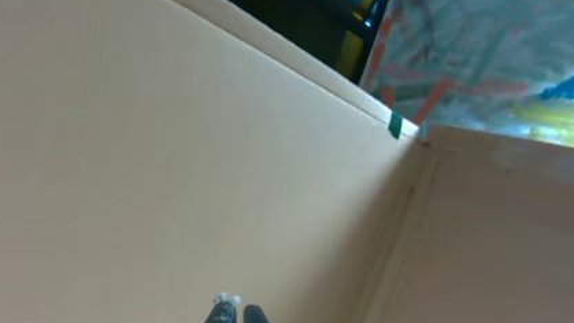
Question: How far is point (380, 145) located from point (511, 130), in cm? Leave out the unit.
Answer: 180

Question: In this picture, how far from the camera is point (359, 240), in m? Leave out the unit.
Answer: 0.88

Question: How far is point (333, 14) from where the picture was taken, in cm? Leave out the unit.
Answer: 281

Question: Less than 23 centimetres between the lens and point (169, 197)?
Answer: No.

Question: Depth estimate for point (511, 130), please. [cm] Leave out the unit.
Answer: 237

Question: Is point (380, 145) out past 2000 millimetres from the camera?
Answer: No.

